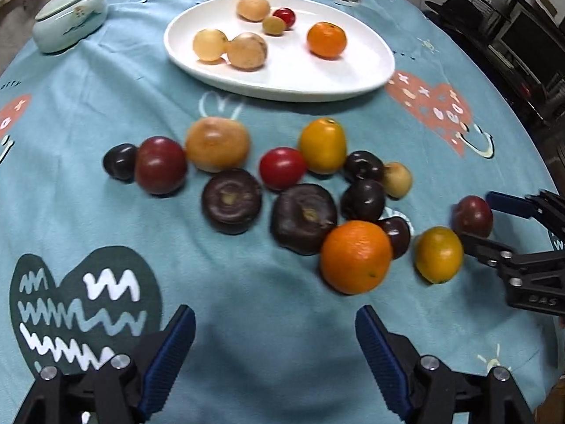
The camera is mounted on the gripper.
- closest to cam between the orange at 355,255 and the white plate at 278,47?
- the orange
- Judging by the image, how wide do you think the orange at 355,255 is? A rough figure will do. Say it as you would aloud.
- five centimetres
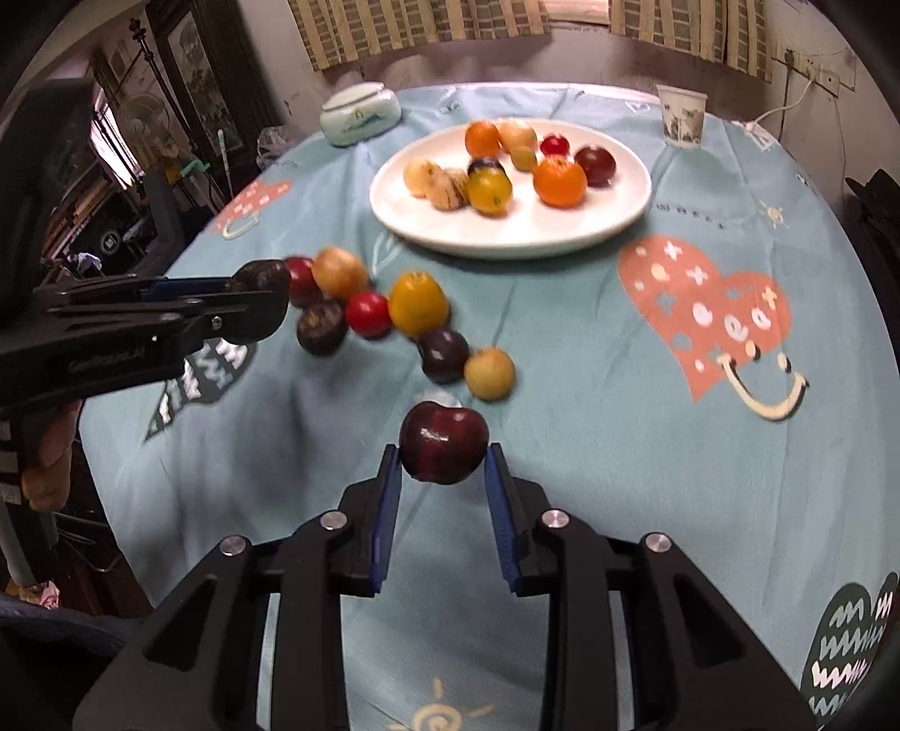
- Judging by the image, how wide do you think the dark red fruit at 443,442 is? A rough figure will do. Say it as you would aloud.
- three centimetres
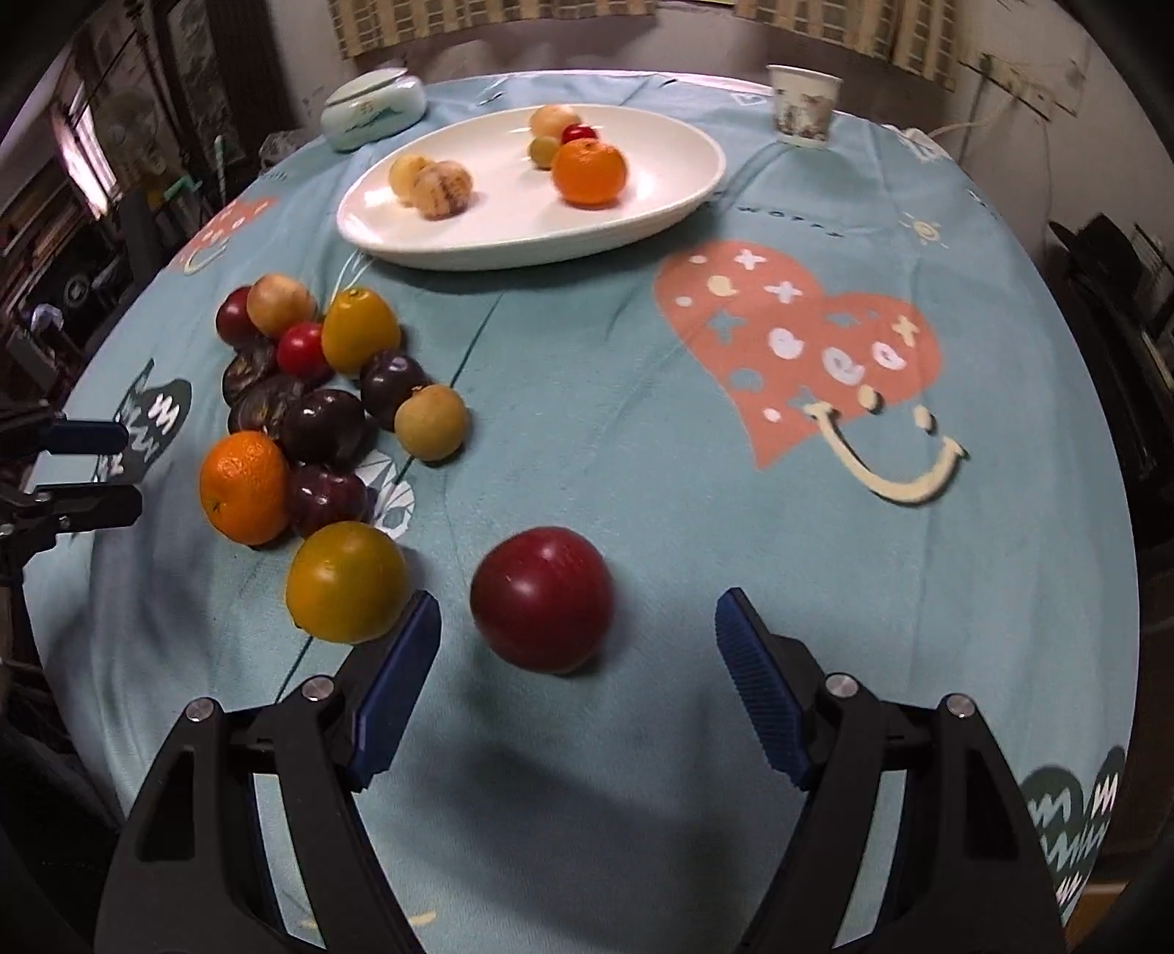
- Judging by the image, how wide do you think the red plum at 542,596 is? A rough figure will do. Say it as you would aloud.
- four centimetres
